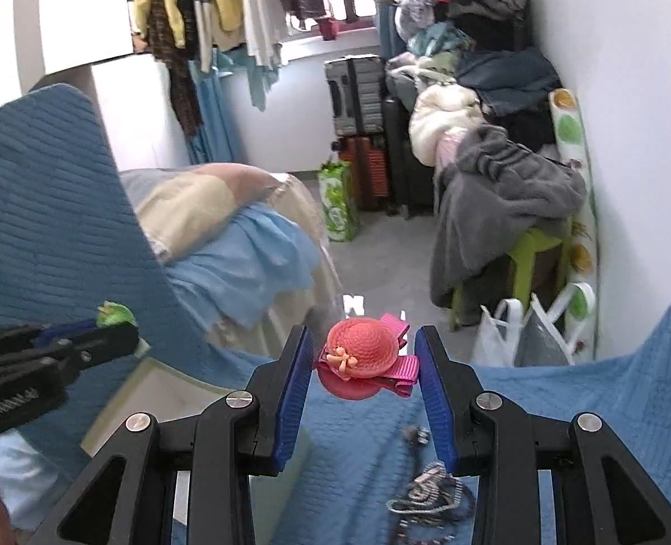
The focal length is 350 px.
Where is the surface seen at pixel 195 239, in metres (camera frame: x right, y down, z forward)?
(-0.257, -0.057, 0.592)

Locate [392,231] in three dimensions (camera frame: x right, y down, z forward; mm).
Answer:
(279, -201, 1656)

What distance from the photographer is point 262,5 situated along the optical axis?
0.990 m

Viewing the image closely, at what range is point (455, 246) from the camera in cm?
85.6

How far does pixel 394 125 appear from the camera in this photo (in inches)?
57.56

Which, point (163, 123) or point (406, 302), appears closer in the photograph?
point (406, 302)

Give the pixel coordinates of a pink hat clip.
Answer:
(363,354)

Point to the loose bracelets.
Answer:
(430, 500)

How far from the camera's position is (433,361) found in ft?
0.320

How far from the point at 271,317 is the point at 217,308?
0.689 feet

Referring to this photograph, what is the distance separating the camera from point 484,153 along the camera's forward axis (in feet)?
2.391

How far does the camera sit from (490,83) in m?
0.957

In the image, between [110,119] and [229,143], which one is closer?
[110,119]

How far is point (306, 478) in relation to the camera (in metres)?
0.367

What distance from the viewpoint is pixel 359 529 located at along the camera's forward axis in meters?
0.298

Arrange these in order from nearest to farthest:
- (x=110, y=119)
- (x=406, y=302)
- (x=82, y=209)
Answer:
1. (x=82, y=209)
2. (x=406, y=302)
3. (x=110, y=119)

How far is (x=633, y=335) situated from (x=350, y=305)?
3.119 feet

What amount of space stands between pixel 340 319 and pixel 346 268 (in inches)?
12.80

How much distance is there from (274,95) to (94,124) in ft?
6.709
